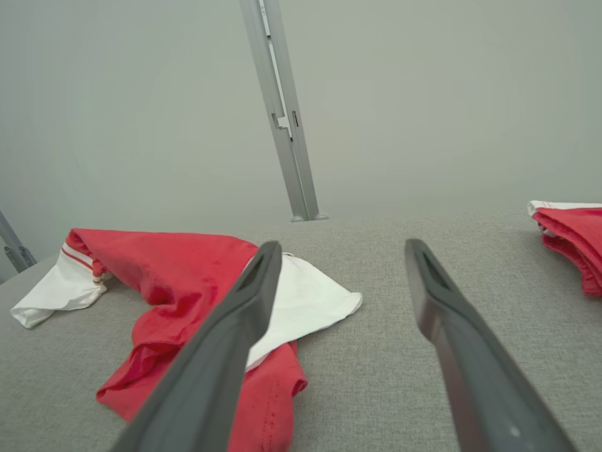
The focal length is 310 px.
the point at x=557, y=73 depth value ... 54.3 cm
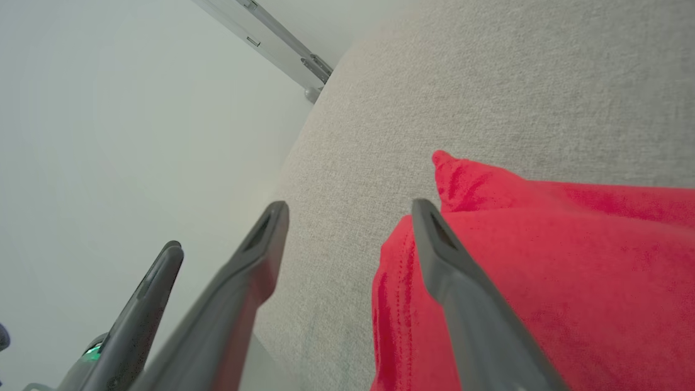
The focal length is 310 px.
the point at x=630, y=50 depth value ... 16.4 cm
